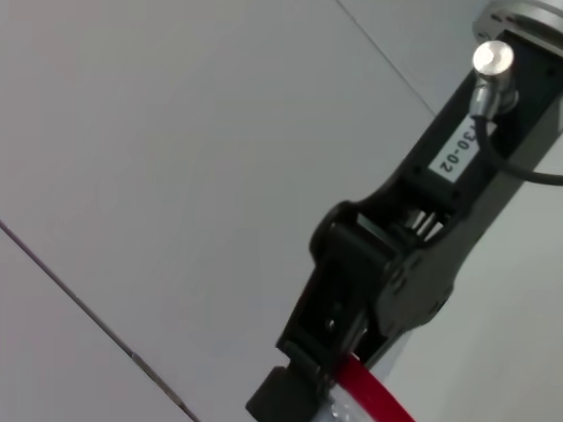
Question: Quick one: depth of the grey wall panels @ x=102, y=146 (millimetres)? Leave out the unit.
Answer: 430

Question: depth from camera for pixel x=337, y=61
Give it in millimetres. Leave out the unit.
Answer: 574

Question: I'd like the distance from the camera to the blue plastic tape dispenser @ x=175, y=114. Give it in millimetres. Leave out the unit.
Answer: No blue plastic tape dispenser in this image.

Question: Tell me the distance from the camera to pixel x=548, y=421. Give it in millimetres. Leave out the unit.
Answer: 369

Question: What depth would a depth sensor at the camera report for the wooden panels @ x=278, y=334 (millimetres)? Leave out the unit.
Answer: Not visible.

